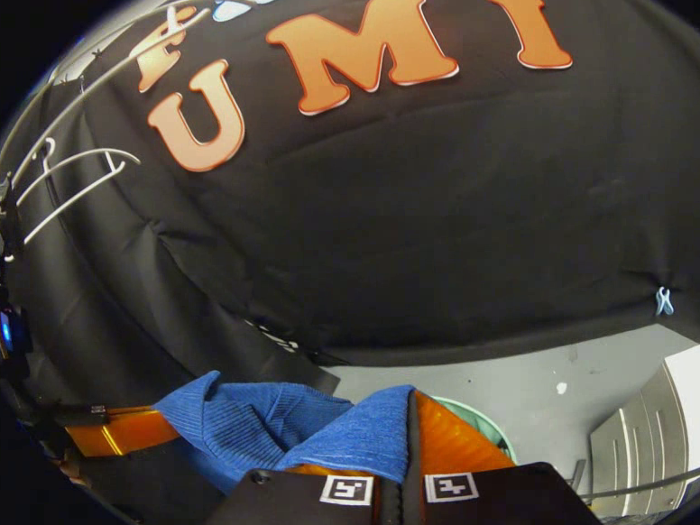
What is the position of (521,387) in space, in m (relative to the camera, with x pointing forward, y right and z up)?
(0.996, 0.735, -0.626)

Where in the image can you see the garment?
[265, 419]

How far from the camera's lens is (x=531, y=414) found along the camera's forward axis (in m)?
0.869

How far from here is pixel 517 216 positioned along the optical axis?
0.701 metres

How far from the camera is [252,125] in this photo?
61.9cm

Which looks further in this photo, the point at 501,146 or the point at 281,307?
the point at 281,307

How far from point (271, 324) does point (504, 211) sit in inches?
36.66

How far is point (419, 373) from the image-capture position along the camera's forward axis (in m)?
1.253

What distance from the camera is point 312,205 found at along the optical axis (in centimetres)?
75.7

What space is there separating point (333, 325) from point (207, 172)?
74.7cm

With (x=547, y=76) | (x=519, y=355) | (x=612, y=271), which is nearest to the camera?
(x=547, y=76)

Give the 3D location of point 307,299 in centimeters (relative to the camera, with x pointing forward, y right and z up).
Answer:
(99.5, -15.1, -14.3)

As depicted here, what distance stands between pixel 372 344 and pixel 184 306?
2.497ft

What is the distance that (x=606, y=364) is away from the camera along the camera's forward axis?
2.794 ft

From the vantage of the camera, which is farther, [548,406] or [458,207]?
[548,406]

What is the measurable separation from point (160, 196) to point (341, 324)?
2.724 ft

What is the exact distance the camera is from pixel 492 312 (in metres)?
0.952

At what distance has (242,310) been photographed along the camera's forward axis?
1042 mm
